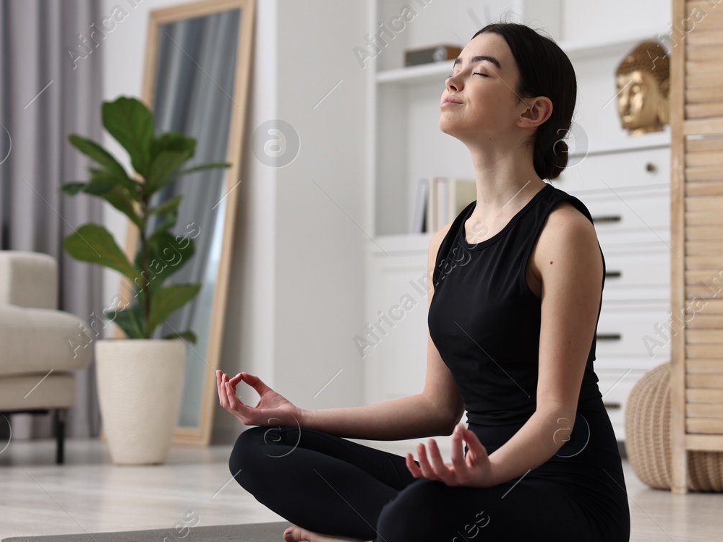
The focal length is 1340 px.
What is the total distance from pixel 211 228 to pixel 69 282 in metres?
0.84

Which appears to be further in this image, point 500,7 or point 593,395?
point 500,7

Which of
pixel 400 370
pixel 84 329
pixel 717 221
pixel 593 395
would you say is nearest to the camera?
pixel 593 395

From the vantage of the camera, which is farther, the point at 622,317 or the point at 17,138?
the point at 17,138

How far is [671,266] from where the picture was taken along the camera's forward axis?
3.56 meters

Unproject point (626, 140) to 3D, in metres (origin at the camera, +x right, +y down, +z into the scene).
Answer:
(0.90, -0.44, 4.51)

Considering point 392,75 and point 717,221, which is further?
point 392,75

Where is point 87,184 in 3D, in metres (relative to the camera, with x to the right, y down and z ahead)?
(-0.94, -0.30, 4.64)

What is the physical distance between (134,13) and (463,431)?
4.70 m

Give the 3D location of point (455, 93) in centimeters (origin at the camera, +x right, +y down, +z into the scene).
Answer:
(13, -25, 192)

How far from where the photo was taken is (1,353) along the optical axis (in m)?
4.16

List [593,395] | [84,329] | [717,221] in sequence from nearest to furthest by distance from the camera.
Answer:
[593,395], [717,221], [84,329]

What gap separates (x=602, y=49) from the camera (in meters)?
4.93

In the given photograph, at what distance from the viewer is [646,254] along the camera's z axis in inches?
172

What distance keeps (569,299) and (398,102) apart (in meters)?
3.98

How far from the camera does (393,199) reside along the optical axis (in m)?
5.65

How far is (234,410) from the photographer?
187 cm

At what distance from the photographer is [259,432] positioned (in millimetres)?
2057

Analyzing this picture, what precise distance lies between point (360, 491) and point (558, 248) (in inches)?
18.1

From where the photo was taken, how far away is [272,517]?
2.84 m

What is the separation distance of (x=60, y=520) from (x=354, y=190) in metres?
2.99

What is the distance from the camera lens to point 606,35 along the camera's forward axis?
4867 millimetres

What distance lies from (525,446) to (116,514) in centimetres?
143
